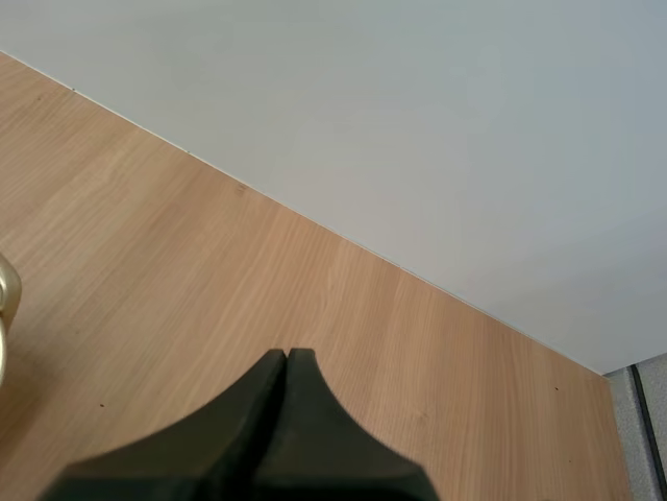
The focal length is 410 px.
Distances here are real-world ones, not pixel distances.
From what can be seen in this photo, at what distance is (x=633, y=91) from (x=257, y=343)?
1.204ft

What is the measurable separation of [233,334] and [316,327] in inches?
3.27

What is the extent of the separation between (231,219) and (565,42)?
1.101 feet

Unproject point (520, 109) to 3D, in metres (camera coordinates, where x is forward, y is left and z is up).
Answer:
(0.331, -0.152, 0.120)

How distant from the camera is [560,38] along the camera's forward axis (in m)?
0.289

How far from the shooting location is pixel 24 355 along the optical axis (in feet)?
0.967

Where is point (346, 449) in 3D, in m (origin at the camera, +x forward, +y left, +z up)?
(0.061, -0.002, -0.029)

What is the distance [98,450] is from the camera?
0.283 meters

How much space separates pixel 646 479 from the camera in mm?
448

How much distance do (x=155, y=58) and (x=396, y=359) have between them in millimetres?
385

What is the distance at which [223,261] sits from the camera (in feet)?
1.331

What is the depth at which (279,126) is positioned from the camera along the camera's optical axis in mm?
405

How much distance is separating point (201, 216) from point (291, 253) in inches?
4.01

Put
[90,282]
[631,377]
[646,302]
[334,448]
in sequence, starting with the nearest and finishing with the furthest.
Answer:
[334,448]
[90,282]
[646,302]
[631,377]

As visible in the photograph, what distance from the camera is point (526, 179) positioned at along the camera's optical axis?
0.375 metres

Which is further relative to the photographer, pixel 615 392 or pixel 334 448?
pixel 615 392

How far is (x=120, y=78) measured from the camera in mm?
416

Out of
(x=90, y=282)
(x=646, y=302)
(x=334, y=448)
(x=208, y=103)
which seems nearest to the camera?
(x=334, y=448)

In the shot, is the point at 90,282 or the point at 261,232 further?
the point at 261,232

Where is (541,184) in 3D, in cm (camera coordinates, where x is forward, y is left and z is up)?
(37.5, -19.2, 6.6)

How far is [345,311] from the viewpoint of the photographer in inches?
17.03

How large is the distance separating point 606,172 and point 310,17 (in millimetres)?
285

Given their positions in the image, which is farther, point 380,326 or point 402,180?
point 380,326
